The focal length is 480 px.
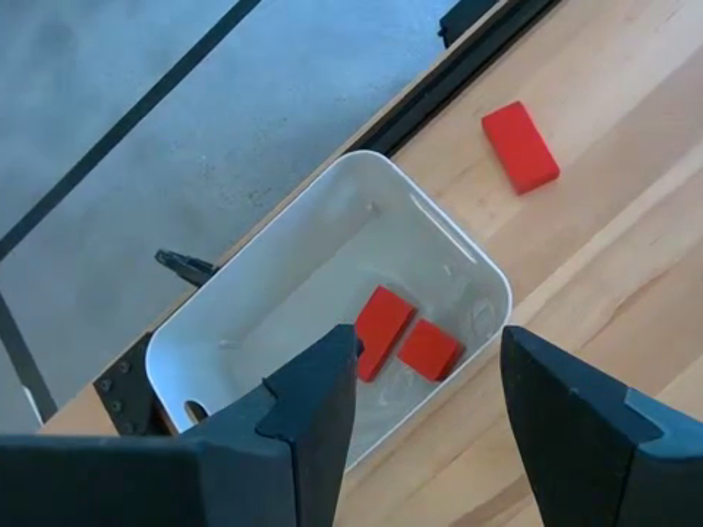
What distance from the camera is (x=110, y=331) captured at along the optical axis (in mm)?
1380

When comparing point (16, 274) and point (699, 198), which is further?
point (16, 274)

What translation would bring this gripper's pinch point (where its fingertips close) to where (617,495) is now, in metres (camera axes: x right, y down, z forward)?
(0.016, 0.010, -0.050)

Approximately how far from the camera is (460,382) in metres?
0.308

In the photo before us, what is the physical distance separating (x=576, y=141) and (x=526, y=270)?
0.099 metres

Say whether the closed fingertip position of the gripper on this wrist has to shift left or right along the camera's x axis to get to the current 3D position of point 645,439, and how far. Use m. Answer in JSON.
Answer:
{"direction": "right", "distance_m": 0.019}

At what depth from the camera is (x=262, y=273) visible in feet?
1.044

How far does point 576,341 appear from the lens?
0.291 meters

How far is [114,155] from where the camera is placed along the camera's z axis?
1.544 m

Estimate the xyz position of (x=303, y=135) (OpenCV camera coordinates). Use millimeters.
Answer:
(-129, -356, 1337)

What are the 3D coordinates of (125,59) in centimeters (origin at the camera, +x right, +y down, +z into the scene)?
(-75.4, -68.4, 164.0)

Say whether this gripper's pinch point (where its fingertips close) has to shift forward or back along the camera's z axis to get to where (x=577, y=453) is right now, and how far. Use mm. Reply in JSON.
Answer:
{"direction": "back", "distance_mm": 41}

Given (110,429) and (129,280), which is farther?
(129,280)

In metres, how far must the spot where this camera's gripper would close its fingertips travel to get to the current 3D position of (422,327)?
0.189

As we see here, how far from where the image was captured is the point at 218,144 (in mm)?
1425

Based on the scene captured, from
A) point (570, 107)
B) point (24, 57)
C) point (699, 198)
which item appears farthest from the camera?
point (24, 57)

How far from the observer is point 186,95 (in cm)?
151.6

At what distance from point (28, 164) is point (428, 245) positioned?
1.770 meters

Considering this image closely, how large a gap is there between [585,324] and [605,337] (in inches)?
0.56

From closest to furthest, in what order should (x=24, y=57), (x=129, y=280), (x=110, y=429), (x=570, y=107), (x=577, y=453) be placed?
1. (x=577, y=453)
2. (x=570, y=107)
3. (x=110, y=429)
4. (x=129, y=280)
5. (x=24, y=57)

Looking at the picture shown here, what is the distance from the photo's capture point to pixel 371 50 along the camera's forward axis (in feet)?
4.387

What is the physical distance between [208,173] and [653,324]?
1.314 meters

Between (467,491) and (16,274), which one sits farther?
(16,274)

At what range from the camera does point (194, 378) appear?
1.034ft

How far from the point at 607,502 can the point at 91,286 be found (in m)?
1.594

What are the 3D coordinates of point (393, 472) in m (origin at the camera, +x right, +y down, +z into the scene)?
(0.028, 0.138, 0.309)

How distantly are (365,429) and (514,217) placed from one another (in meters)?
0.178
